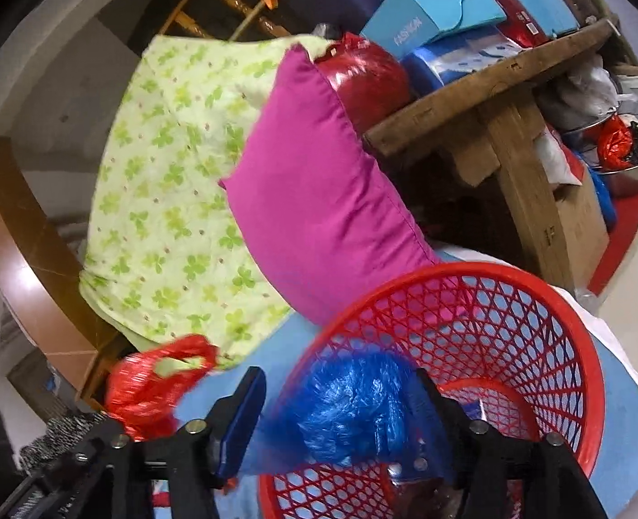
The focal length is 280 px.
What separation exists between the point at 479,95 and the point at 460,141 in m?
0.081

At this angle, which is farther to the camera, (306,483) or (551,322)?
(306,483)

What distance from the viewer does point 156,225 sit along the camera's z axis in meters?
1.035

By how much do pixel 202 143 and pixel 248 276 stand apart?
1.660 ft

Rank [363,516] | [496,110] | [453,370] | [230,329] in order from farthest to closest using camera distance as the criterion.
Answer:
[230,329] > [496,110] > [453,370] > [363,516]

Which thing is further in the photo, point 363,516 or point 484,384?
point 484,384

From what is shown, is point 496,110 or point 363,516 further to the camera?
point 496,110

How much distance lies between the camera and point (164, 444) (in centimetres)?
6.2

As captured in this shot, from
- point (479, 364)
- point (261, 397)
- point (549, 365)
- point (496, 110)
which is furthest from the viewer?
point (496, 110)

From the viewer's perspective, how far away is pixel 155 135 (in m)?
0.973

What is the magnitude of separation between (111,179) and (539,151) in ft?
5.025

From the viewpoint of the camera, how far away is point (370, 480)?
0.685 ft

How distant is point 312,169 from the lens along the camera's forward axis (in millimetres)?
275

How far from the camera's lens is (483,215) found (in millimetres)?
690

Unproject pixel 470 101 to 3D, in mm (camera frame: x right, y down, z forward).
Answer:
(199, -225, 295)

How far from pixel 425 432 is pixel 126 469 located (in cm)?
9.6

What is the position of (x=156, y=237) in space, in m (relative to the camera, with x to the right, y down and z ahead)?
(-0.691, -0.112, 1.041)

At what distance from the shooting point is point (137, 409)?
0.119 meters

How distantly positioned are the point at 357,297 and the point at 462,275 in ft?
0.468

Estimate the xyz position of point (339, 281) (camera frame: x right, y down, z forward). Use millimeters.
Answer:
(23, 25, 322)

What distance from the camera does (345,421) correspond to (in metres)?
0.099

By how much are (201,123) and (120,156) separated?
0.617 m

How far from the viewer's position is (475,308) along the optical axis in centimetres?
20.6
